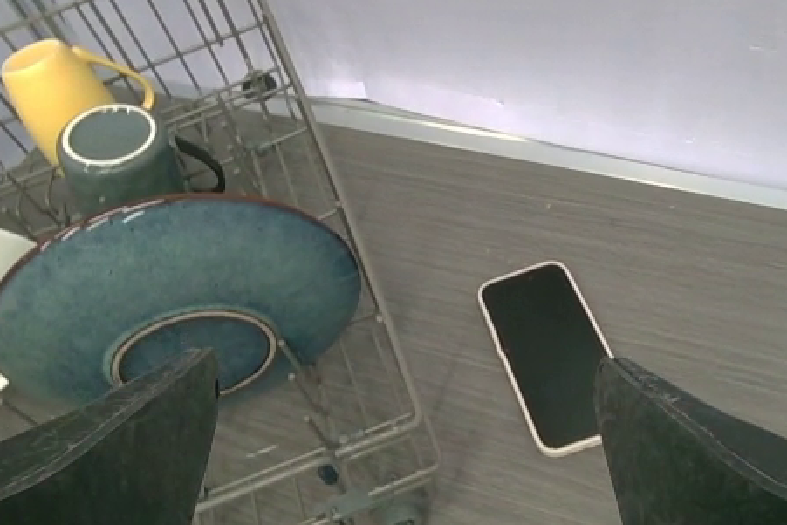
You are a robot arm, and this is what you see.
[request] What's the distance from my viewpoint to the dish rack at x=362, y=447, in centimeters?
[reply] about 33.2cm
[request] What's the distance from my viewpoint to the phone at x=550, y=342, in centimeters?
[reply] about 51.3cm
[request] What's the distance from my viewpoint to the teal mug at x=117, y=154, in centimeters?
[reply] about 51.8cm
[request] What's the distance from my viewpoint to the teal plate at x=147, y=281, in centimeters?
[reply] about 34.1cm
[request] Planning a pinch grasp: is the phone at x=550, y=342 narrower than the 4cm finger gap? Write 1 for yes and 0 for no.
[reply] 0
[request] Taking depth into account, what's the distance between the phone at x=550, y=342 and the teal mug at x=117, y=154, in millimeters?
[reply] about 358mm
